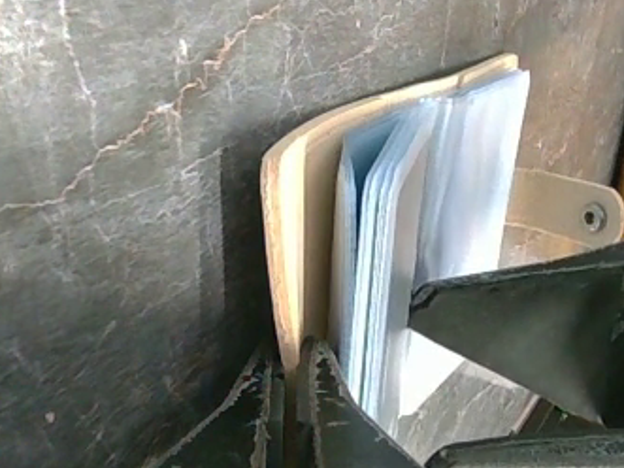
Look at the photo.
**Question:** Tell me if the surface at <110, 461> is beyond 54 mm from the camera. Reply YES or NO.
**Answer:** YES

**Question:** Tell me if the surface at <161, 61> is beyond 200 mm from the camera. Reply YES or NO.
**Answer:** NO

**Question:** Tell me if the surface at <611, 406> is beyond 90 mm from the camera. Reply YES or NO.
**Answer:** YES

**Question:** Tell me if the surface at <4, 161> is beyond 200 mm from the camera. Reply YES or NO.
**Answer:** NO

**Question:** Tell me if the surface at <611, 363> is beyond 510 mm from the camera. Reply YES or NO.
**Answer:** NO

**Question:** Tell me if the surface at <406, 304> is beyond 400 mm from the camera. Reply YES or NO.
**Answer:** NO

